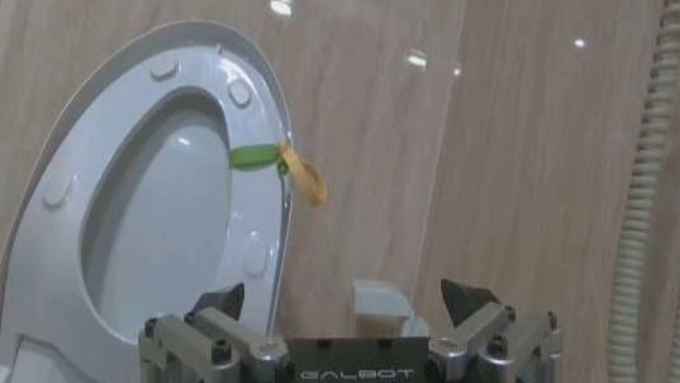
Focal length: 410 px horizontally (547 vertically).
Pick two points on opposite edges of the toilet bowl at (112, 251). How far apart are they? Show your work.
Physical span: about 37.2 cm
Opposite edges: (16, 225), (276, 297)
Span in the image = sqrt((276 - 16)^2 + (297 - 225)^2) = 270 px
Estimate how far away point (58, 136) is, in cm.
60.9
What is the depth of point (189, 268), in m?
0.651
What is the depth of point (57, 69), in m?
0.949
